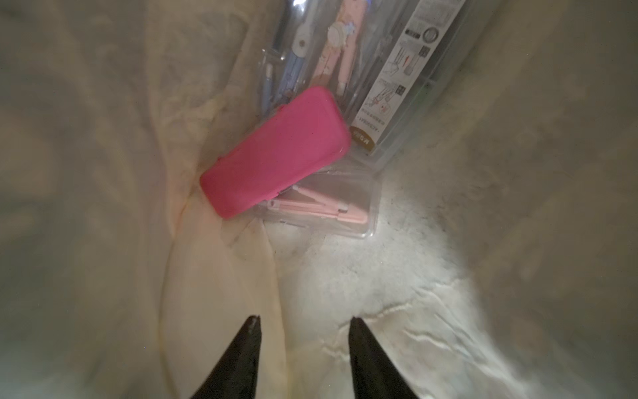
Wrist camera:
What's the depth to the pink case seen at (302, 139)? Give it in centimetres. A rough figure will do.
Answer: 16 cm.
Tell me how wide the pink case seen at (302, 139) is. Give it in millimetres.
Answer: 48 mm.
